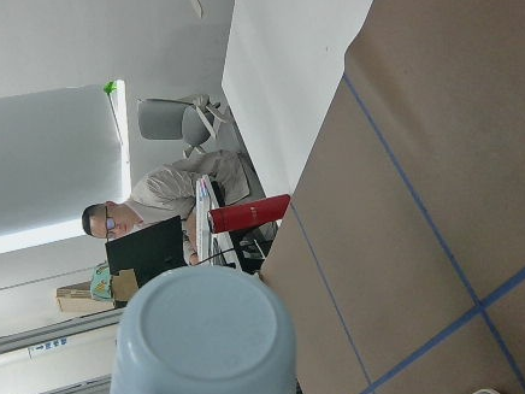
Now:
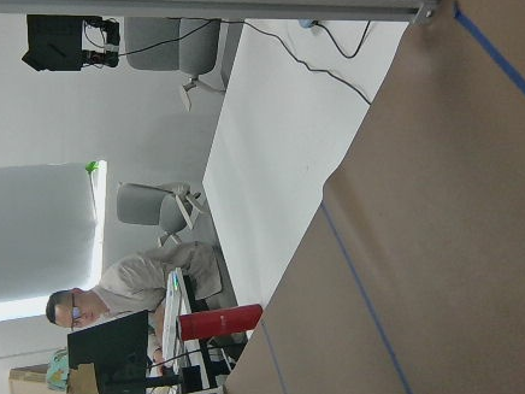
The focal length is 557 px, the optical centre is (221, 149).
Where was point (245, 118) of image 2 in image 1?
[259, 9]
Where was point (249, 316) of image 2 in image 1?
[278, 206]
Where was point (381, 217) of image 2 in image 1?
[406, 75]
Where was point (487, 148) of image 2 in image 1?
out of view
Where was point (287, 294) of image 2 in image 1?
[314, 173]
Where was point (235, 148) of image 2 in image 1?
[251, 43]
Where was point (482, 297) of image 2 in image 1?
[514, 133]
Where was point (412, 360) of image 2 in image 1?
[443, 211]
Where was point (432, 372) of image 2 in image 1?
[465, 219]
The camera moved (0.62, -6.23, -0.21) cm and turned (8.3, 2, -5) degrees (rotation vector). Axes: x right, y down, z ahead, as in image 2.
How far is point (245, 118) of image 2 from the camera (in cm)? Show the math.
In image 1: (259, 9)
Lens distortion: small
With the camera's turn undone = (259, 9) rotated by (-8.3, -2, 5) degrees = (247, 95)
Shift in y = 95 − 118 = -23 px
Pixels from centre = 95 − 149 = -54 px
Depth = (focal length × move down − pixels from centre × move ahead) ÷ shift = (557 × (-6.23) − (-54) × (-0.21)) ÷ (-23) = (-3470.11 − 11.34) ÷ (-23) = -3481.45 ÷ (-23) = 151.4 cm
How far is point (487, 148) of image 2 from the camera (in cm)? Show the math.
In image 1: out of view, so can't triangulate
Depth by eye ≈ 57.2 cm
